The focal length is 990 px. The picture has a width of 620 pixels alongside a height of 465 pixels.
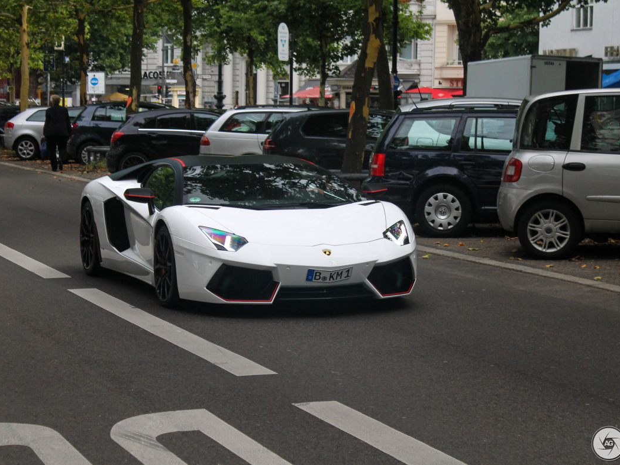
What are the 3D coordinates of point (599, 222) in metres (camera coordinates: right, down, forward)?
(3.04, -0.10, 10.39)

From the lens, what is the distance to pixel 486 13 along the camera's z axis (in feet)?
92.7

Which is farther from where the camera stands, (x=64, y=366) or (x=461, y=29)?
(x=461, y=29)

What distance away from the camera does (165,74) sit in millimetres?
51180

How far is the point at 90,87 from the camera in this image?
149ft

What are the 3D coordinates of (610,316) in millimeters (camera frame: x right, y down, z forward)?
(2347, 659, 7746)

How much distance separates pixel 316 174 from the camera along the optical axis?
845 cm

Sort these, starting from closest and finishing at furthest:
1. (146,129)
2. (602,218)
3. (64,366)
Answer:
(64,366) < (602,218) < (146,129)

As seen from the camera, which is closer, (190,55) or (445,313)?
(445,313)

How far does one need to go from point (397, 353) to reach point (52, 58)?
38.5 meters

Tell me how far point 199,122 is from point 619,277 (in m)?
14.1

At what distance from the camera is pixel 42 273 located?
9.40m

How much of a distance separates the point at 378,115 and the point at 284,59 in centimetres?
889

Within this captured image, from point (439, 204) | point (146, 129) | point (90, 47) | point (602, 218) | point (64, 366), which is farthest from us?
point (90, 47)

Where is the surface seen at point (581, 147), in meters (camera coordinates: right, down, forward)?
(2.85, -0.89, 10.41)

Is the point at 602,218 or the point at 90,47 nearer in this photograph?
the point at 602,218

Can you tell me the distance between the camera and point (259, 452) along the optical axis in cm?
429

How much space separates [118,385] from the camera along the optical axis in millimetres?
5373

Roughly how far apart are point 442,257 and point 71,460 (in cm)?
748

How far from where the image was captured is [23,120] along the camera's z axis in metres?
28.6

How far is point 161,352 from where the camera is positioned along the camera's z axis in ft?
20.2

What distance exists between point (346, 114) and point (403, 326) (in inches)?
420

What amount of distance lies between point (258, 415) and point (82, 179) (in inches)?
722
